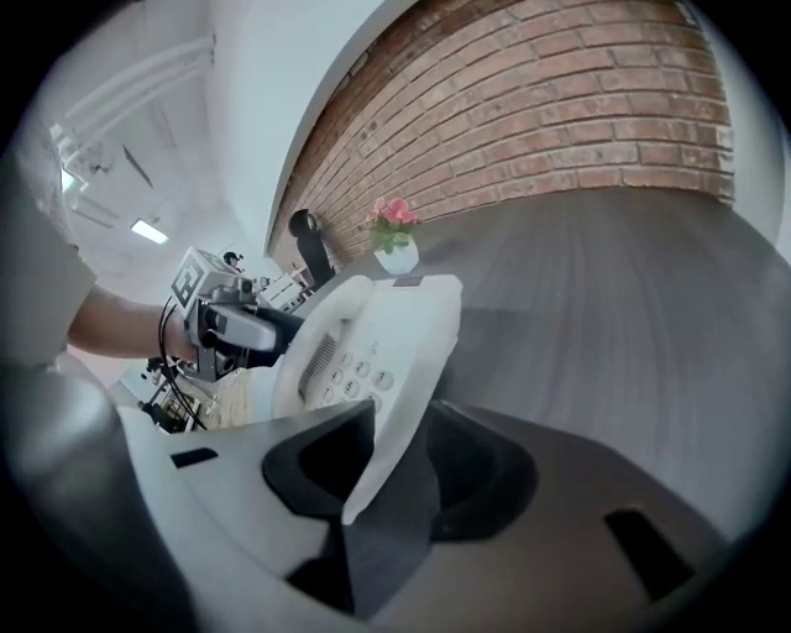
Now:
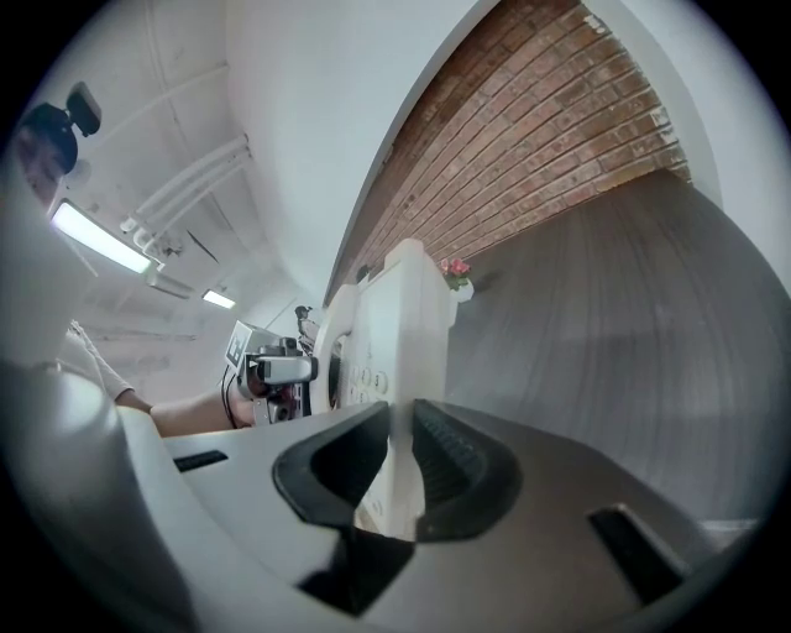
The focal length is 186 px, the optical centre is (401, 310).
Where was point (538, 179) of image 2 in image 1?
[551, 138]
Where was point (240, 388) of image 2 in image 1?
moved
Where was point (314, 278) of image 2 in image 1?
[255, 220]
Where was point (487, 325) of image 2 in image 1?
hidden
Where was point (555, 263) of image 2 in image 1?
[568, 247]
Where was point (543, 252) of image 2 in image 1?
[542, 227]
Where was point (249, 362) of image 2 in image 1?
moved
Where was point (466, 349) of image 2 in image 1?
hidden
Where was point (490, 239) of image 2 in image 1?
[461, 202]
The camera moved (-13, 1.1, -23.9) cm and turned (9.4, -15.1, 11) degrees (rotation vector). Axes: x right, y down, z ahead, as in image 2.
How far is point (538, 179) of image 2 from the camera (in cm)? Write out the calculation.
Same point in image 1: (551, 138)
Lens distortion: too large to triangulate
Depth ~ 50.0 cm
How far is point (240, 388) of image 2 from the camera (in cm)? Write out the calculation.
Same point in image 1: it moved, so can't triangulate
Depth ~ 18.1 cm
